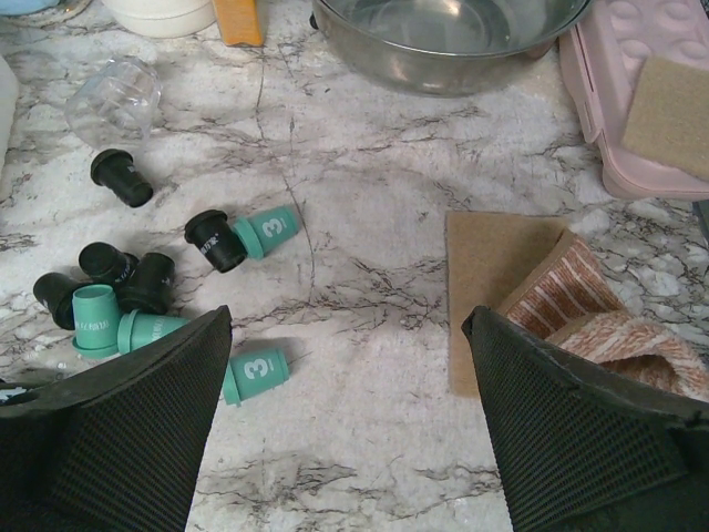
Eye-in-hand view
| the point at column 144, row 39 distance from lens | 44.5 centimetres |
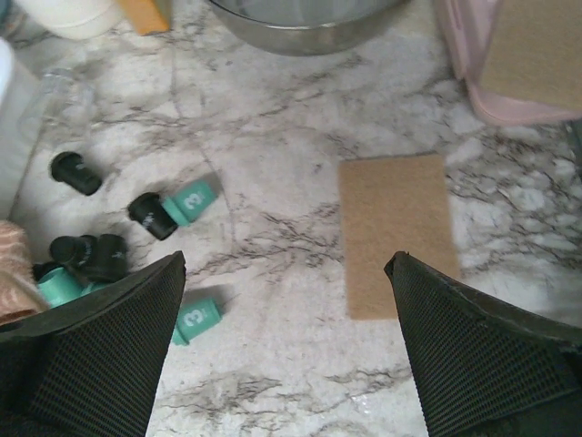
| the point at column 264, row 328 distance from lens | 32.7 centimetres |
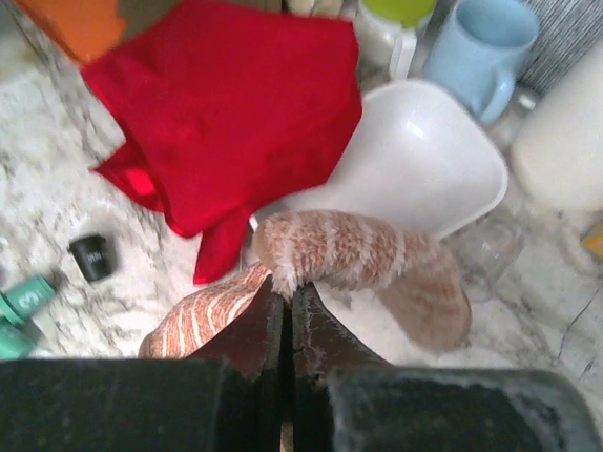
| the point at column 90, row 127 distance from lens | 46.9 centimetres |
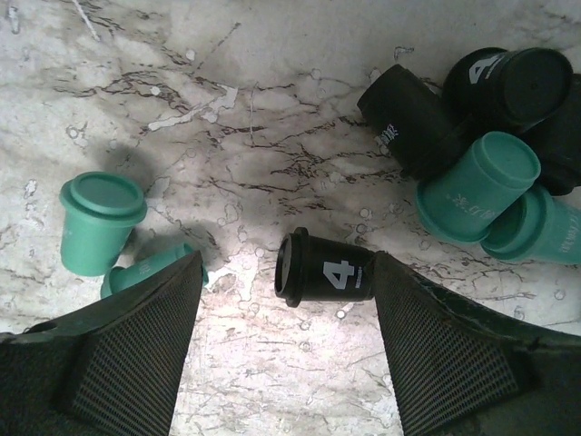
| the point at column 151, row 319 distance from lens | 9.5 centimetres |
